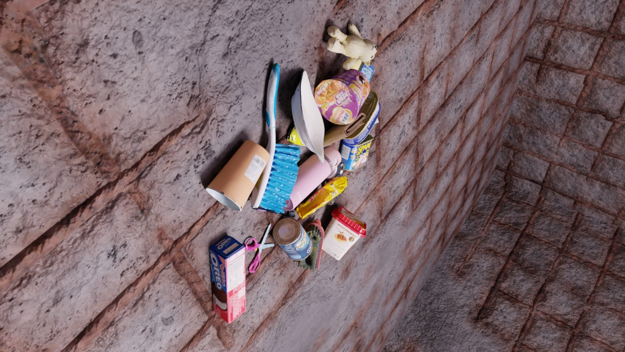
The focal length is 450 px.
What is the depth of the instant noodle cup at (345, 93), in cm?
102.7
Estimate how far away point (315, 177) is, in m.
1.051
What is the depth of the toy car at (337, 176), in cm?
122.3
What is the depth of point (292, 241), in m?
1.095
